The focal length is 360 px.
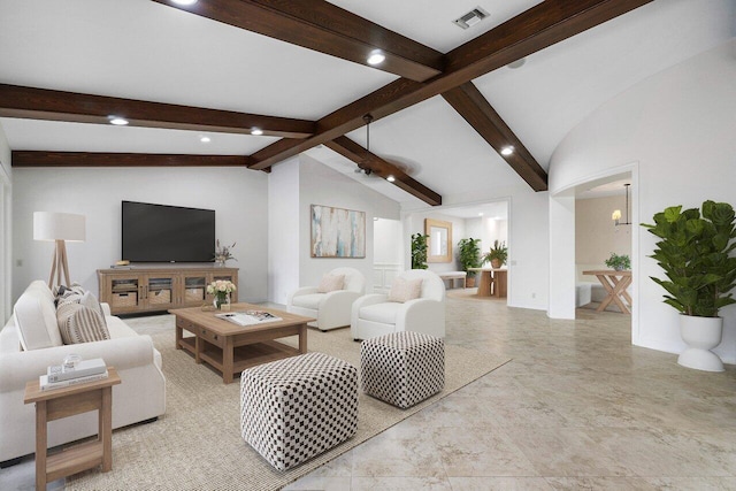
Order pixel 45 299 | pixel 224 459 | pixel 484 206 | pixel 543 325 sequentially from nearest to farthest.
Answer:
pixel 224 459
pixel 45 299
pixel 543 325
pixel 484 206

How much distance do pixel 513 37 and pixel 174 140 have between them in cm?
477

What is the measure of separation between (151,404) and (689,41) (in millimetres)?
5465

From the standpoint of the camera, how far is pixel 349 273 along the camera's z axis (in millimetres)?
5242

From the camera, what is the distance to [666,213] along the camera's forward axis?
340cm

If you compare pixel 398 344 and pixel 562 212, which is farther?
pixel 562 212

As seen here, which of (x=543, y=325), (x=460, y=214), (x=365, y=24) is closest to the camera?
(x=365, y=24)

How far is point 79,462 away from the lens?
168 cm

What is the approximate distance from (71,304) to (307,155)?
5.32m

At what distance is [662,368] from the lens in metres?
3.29

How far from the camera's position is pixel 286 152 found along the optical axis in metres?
6.12

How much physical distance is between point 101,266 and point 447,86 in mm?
5859

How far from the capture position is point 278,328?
3.21 m

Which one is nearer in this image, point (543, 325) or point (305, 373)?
point (305, 373)

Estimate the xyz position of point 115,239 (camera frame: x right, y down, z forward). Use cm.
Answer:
(-414, -9, 587)

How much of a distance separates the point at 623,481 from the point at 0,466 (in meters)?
3.04

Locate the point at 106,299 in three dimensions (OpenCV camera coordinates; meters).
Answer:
(-3.94, 0.81, 5.38)

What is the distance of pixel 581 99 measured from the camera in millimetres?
4453

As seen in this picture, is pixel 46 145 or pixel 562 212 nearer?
pixel 46 145

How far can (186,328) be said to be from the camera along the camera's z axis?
3.56m

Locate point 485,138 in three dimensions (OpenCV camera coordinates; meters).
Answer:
(1.68, -1.52, 5.09)

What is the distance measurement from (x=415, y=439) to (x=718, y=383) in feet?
9.04

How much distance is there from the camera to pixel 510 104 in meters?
4.66
